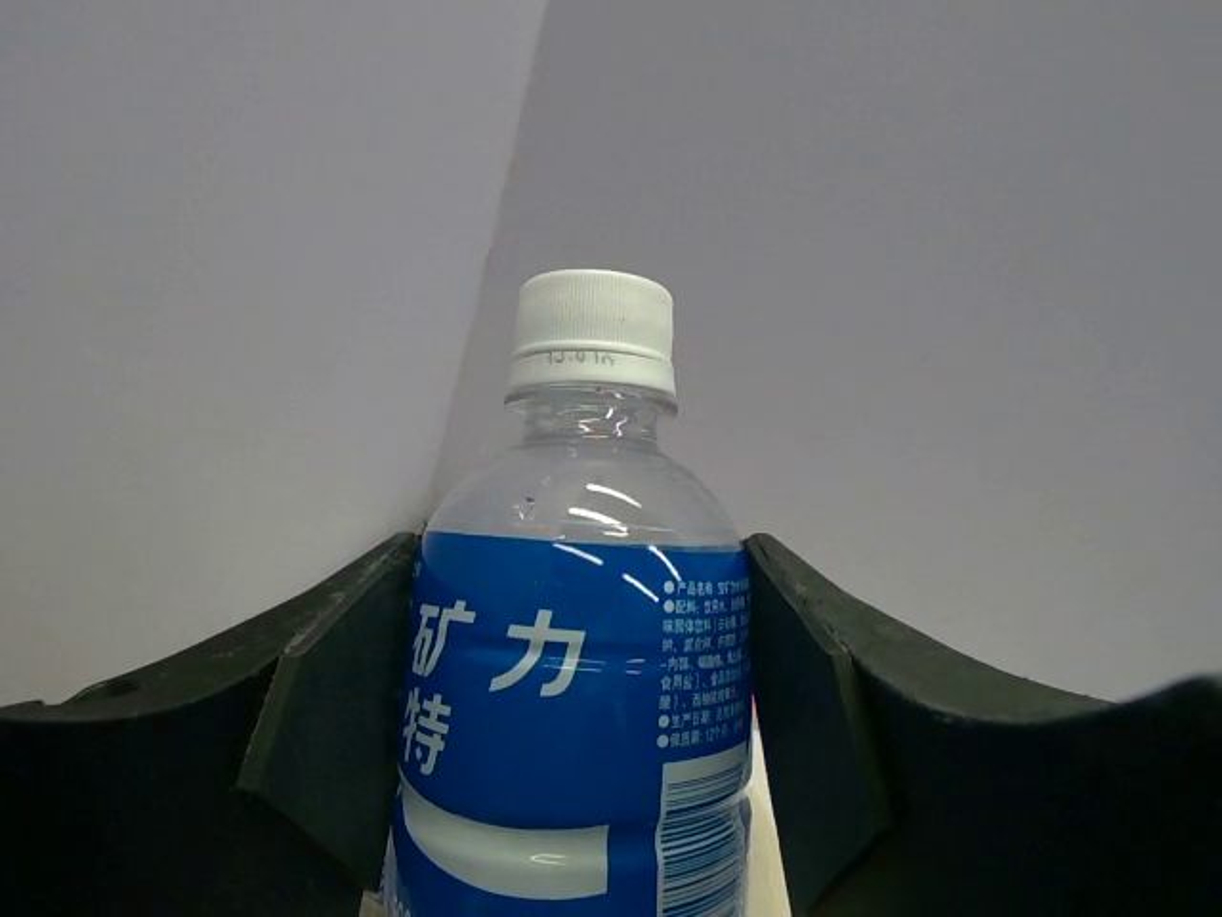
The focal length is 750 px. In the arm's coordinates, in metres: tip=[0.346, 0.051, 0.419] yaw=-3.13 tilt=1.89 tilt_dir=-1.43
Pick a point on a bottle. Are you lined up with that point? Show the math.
Bottle: at (575, 744)
Spot straight below the gripper: (587, 550)
Error right in the image ≈ -0.002 m
Error up in the image ≈ -0.050 m
Image right, in the arm's axes = (cos(yaw), sin(yaw)) = (cos(-3.13), sin(-3.13)) = (-1.000, -0.012)
Image up, in the arm's axes = (-sin(yaw), cos(yaw)) = (0.012, -1.000)
Move = error right × image right + error up × image up = -0.002 × (-1.000, -0.012) + (-0.050) × (0.012, -1.000) = (0.001, 0.050) m
Target = tip + move = (0.346, 0.051) + (0.001, 0.050) = (0.347, 0.101) m
Length of the move = √(0.001² + 0.050²) = 0.050 m
Lined up (within 0.02 m)? 0.050 ≥ 0.02, so no
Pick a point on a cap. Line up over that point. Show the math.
Cap: at (592, 325)
Spot straight below the gripper: (587, 550)
Error right in the image ≈ -0.014 m
Error up in the image ≈ 0.004 m
Image right, in the arm's axes = (cos(yaw), sin(yaw)) = (cos(-3.13), sin(-3.13)) = (-1.000, -0.012)
Image up, in the arm's axes = (-sin(yaw), cos(yaw)) = (0.012, -1.000)
Move = error right × image right + error up × image up = -0.014 × (-1.000, -0.012) + 0.004 × (0.012, -1.000) = (0.014, -0.004) m
Target = tip + move = (0.346, 0.051) + (0.014, -0.004) = (0.360, 0.047) m
Length of the move = √(0.014² + (-0.004)²) = 0.015 m
Already lined up (within 0.02 m)? 0.015 < 0.02, so yes
